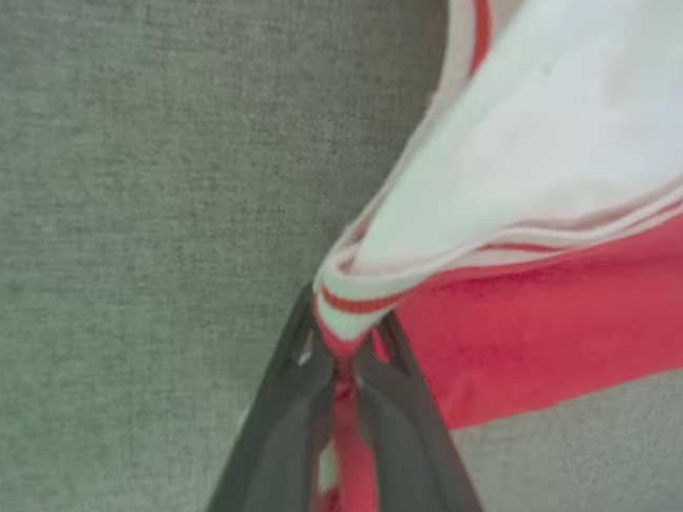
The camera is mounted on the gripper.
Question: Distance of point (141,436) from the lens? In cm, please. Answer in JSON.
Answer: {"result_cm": 13.2}

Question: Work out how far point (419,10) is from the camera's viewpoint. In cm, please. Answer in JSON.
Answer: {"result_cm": 11.5}

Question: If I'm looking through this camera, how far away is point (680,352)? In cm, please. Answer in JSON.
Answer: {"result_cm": 18.2}

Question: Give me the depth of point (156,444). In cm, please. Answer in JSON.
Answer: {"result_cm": 13.4}

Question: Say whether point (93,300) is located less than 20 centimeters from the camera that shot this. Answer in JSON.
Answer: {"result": true}

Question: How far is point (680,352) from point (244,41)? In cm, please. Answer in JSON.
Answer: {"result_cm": 17.8}

